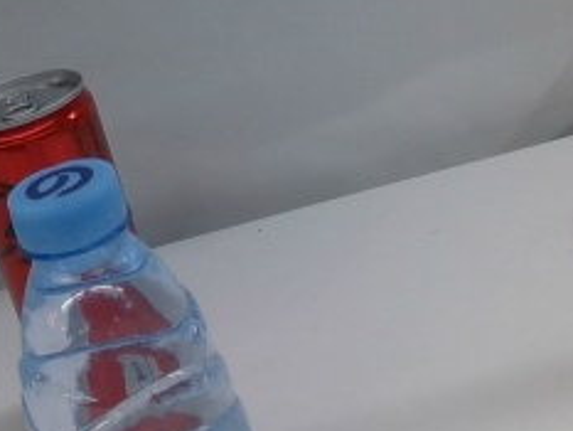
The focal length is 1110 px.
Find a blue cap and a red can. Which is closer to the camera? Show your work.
Blue cap: pixel (65, 200), depth ≈ 29.5 cm
Red can: pixel (25, 124), depth ≈ 41.5 cm
Comparison: 29.5 < 41.5
Closer to the camera: blue cap
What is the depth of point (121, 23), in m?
0.60
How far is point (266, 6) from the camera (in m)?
0.61
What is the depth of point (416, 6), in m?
0.62
